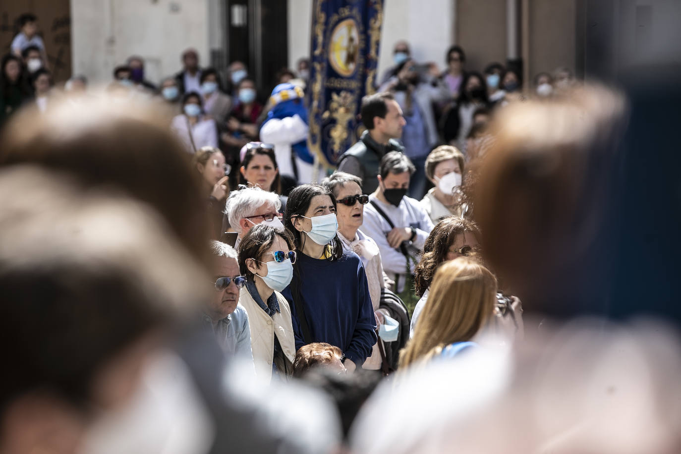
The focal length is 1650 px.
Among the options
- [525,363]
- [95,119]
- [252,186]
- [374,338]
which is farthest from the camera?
[252,186]

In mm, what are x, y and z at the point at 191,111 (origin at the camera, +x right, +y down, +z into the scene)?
(-1796, -1385, 19812)

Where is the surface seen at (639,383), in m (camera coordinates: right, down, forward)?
(0.48, 0.25, 2.65)

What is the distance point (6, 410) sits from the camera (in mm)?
1914

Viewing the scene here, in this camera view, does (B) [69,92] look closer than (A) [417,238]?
Yes

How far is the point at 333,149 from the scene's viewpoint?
1525 centimetres

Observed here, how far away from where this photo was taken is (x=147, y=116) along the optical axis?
2.33 metres

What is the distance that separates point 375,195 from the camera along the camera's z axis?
11766 mm

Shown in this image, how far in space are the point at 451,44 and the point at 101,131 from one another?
73.9 ft

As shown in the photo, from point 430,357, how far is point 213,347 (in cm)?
173

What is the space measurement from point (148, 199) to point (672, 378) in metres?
0.96

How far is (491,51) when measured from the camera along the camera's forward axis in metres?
24.9

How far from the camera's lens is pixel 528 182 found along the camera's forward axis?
2586mm

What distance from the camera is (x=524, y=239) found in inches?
104

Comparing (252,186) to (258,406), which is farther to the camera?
(252,186)

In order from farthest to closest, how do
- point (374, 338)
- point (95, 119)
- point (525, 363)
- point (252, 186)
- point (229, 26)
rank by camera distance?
point (229, 26) → point (252, 186) → point (374, 338) → point (525, 363) → point (95, 119)

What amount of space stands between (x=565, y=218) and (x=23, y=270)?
40.0 inches

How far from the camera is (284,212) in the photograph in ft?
29.7

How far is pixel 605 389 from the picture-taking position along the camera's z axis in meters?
2.64

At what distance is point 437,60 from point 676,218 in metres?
21.8

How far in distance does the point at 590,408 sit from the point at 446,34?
872 inches

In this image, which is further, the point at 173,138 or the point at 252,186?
the point at 252,186

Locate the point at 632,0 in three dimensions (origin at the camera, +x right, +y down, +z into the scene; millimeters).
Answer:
(482, -373, 2719)
